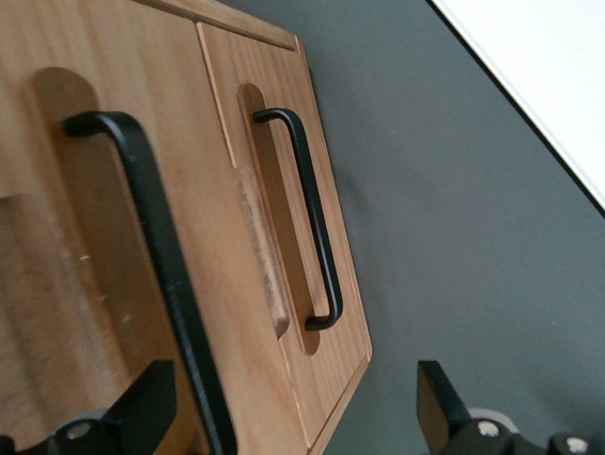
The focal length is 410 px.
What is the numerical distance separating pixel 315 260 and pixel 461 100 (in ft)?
0.65

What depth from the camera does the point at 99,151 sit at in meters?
0.17

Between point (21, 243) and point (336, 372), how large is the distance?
290mm

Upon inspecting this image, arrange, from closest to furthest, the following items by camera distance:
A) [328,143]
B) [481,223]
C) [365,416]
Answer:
[481,223]
[328,143]
[365,416]

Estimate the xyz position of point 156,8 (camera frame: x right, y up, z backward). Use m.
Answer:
(-0.086, 0.130, -0.245)

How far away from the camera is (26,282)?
0.15m

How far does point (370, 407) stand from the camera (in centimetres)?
49.6

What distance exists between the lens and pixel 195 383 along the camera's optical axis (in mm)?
175

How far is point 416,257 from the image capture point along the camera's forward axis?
1.395ft

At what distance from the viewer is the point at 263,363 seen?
10.94 inches

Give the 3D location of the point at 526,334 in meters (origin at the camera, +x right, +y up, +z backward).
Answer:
(0.220, -0.105, -0.394)

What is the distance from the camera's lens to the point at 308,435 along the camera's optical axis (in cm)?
31.6

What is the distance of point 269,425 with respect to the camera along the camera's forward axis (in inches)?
10.73

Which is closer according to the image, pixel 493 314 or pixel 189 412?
pixel 189 412

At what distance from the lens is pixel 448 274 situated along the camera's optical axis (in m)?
0.41

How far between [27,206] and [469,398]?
17.44 inches

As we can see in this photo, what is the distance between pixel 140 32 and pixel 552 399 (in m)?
0.47

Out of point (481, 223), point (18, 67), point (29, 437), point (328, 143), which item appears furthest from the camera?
point (328, 143)

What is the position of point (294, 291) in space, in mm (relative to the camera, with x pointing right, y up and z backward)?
(-6, -51, -328)

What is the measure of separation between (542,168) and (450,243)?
10.7 cm

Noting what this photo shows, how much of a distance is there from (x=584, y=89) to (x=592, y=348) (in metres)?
0.23

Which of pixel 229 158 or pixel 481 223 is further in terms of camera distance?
pixel 481 223

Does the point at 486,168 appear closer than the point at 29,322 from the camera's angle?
No
